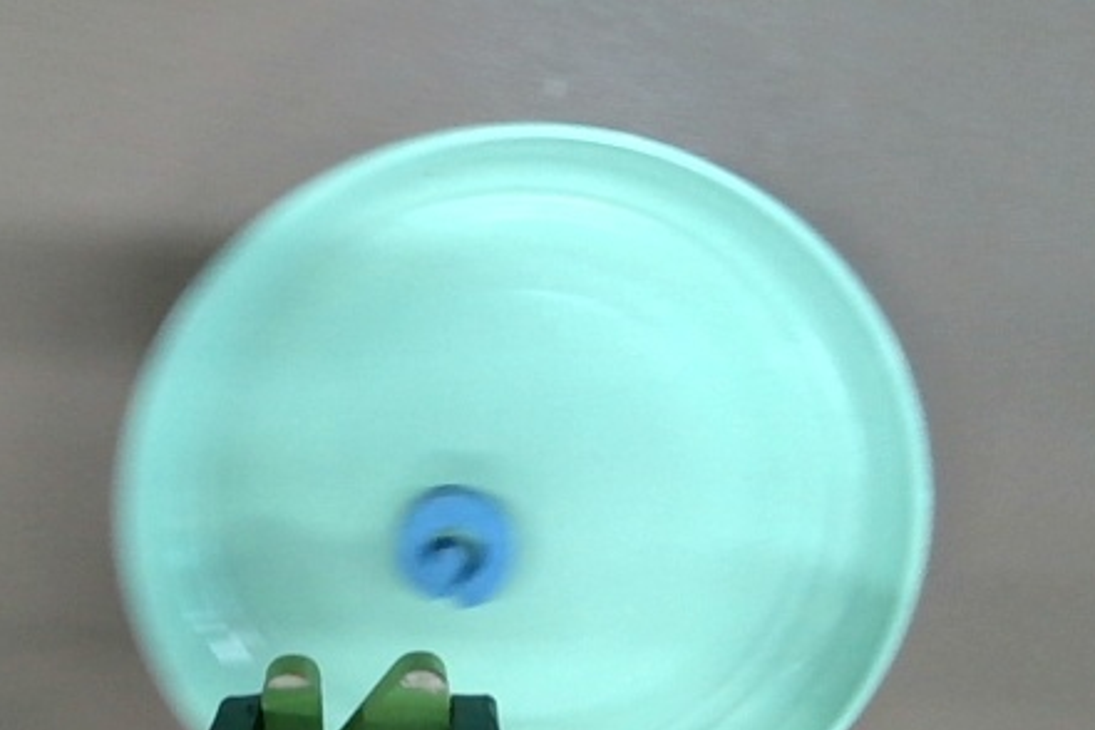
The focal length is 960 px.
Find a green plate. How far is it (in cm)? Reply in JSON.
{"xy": [559, 326], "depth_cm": 24.3}
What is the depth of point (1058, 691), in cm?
26.7
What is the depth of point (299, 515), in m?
0.25
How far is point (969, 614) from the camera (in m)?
0.26
